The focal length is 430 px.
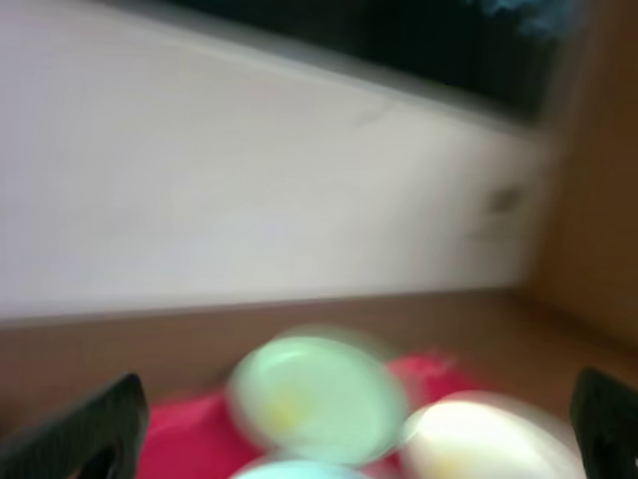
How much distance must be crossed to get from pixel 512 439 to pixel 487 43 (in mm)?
695

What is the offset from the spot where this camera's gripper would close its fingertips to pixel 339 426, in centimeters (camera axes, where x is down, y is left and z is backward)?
(15.0, -1.2, -33.0)

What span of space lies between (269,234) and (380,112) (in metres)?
0.277

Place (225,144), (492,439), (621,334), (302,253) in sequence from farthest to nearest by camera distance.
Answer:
(621,334), (302,253), (225,144), (492,439)

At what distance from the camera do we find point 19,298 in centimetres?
56.6

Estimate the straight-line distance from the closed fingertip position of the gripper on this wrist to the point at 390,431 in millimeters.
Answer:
378

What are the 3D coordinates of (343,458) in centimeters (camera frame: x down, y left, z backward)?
(19.3, -2.2, -37.8)

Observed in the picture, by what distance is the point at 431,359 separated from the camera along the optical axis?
0.594 metres

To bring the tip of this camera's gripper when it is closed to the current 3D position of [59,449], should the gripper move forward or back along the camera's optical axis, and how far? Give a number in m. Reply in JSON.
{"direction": "back", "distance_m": 0.022}

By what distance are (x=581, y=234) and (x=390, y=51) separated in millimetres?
581

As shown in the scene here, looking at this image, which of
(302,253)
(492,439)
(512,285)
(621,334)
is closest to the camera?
(492,439)

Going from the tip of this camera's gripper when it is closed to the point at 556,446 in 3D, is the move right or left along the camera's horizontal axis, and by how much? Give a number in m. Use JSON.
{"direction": "right", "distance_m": 0.253}

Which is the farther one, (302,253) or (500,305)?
(500,305)

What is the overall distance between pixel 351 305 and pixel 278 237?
0.553ft

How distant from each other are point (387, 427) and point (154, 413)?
0.224 meters

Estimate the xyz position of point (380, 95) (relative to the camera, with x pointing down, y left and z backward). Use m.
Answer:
(-0.240, -0.104, -0.713)

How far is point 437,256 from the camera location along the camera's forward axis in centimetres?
90.4

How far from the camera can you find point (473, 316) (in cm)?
78.5

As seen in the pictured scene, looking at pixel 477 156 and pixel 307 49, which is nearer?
pixel 307 49

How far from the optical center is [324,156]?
0.700m

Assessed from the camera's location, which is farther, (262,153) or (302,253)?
(302,253)

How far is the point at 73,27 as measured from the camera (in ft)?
1.647

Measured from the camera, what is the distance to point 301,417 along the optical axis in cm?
42.3

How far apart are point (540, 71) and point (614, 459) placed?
99.4cm

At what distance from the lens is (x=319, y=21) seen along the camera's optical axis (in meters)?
0.632

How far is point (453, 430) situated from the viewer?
44.5 centimetres

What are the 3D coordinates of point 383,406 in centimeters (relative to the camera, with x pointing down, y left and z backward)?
(18.2, -7.1, -46.4)
